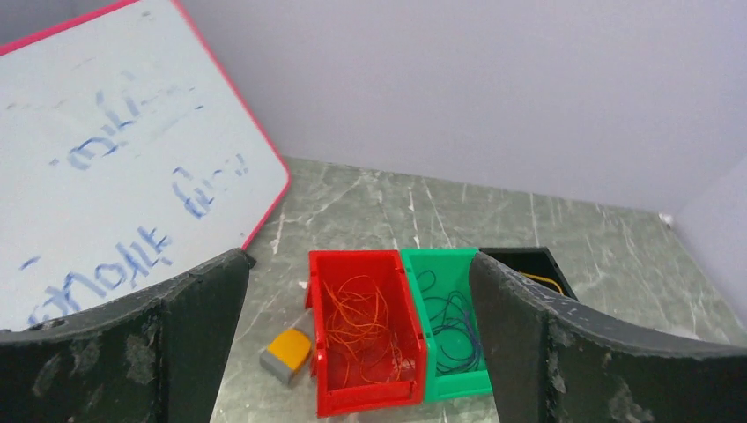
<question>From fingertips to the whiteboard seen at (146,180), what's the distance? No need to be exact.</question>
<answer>around 0.35m</answer>
